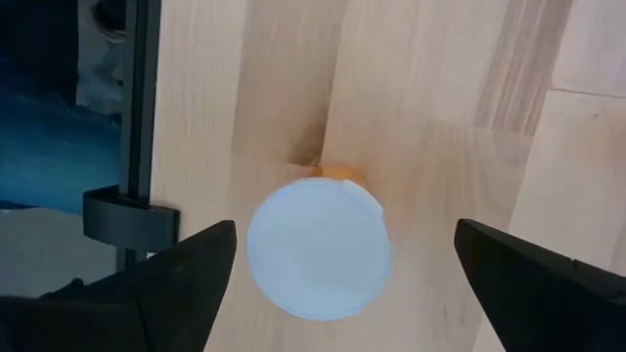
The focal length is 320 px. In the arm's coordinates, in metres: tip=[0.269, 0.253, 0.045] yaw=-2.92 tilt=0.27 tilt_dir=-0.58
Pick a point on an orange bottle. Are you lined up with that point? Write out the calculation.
Orange bottle: pixel (315, 247)
Going straight down, the gripper lands at: (344, 231)
Error right in the picture ≈ -0.009 m
Error up in the picture ≈ -0.003 m
Picture right, in the arm's axes = (cos(yaw), sin(yaw)) = (cos(-2.92), sin(-2.92)) = (-0.976, -0.220)
Picture up, in the arm's axes = (-sin(yaw), cos(yaw)) = (0.220, -0.976)
Move = error right · picture right + error up · picture up = -0.009 · (-0.976, -0.220) + (-0.003) · (0.220, -0.976) = (0.008, 0.005) m
New position = tip + move = (0.269, 0.253) + (0.008, 0.005) = (0.277, 0.258) m
Length of the move = √(0.008² + 0.005²) = 0.009 m
Lined up (within 0.02 m)? 0.009 < 0.02, so yes
